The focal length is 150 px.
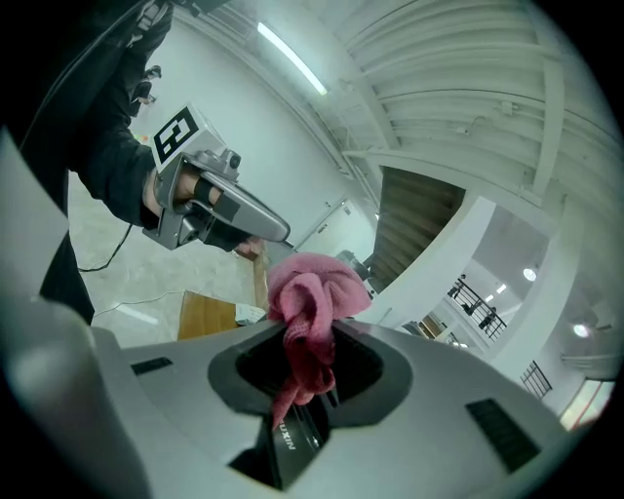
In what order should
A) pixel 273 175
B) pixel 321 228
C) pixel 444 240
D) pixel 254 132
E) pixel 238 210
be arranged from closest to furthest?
pixel 238 210 → pixel 444 240 → pixel 254 132 → pixel 273 175 → pixel 321 228

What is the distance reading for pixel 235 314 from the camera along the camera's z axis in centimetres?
69.0

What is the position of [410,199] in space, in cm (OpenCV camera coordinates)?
(155.2, -72.0, 194.3)

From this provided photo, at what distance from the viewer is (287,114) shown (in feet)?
7.369

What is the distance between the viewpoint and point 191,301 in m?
0.551

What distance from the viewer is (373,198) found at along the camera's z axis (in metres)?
3.180

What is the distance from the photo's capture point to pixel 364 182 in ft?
9.510

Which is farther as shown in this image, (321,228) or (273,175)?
(321,228)

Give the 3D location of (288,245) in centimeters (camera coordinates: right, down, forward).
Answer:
(-59.2, -2.7, 395.0)

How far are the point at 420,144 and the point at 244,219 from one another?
220.9 cm

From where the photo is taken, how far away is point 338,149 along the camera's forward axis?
8.744 ft

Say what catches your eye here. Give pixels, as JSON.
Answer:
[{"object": "cloth", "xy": [307, 293]}]

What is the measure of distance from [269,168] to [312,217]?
159.6 cm

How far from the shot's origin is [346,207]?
3.884 meters

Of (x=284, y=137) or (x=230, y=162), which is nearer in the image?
(x=230, y=162)

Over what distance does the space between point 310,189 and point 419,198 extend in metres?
2.278

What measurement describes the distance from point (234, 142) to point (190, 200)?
3084mm

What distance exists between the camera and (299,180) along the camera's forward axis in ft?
10.196
